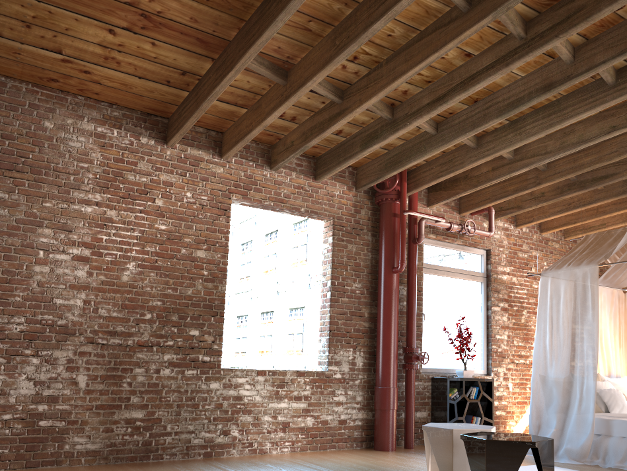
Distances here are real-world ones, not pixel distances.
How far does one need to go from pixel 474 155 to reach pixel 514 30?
213 cm

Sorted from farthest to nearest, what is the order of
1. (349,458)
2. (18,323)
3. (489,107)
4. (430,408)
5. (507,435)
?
(430,408)
(349,458)
(489,107)
(18,323)
(507,435)

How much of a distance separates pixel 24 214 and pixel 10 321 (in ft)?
3.09

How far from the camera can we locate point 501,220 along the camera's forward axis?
8.51 metres

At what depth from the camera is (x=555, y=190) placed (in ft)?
24.4

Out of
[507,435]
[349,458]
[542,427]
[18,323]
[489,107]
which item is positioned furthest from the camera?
[542,427]

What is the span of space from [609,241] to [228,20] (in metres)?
4.94

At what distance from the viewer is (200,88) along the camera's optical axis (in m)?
5.33

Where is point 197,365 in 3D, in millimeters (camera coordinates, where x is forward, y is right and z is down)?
(5820, -1156, 1299)

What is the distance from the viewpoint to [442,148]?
6000 millimetres

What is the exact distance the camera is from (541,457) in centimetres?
356

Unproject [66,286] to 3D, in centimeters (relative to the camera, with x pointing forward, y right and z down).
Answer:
(535, -221, 46)

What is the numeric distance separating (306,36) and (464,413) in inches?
193

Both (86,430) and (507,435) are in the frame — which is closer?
(507,435)

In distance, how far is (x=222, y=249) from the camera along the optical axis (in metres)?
6.19

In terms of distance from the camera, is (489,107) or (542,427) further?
(542,427)

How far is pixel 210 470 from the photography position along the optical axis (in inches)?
199

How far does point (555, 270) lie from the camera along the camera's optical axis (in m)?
6.60

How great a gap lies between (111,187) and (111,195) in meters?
0.08

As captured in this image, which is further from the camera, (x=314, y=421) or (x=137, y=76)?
(x=314, y=421)

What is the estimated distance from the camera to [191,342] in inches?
230

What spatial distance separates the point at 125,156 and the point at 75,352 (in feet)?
6.30

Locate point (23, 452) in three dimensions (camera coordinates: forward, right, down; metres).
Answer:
(4.94, -2.44, 1.83)
